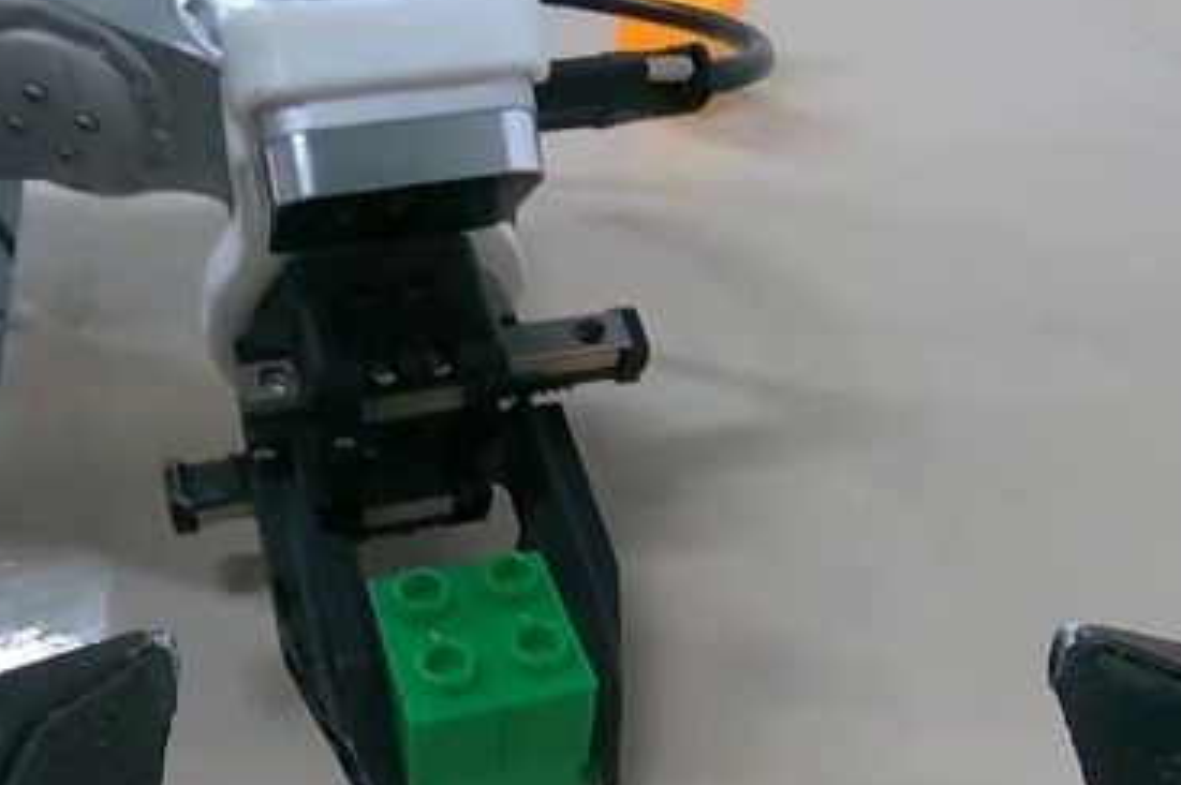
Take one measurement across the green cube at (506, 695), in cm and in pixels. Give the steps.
Physical span ≈ 3.0 cm
Endpoints: (396, 716), (592, 679)
Span in the image = √((592 − 396)² + (716 − 679)²) = 199 px
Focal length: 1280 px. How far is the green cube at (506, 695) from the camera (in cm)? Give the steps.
Depth = focal length × physical span ÷ span in the image = 1280 × 3.0 ÷ 199 = 19.3 cm
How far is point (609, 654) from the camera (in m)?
0.211
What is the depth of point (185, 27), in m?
0.253
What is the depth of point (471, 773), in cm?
19.8
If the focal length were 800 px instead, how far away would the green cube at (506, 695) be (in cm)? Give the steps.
Depth = focal length × physical span ÷ span in the image = 800 × 3.0 ÷ 199 = 12.1 cm
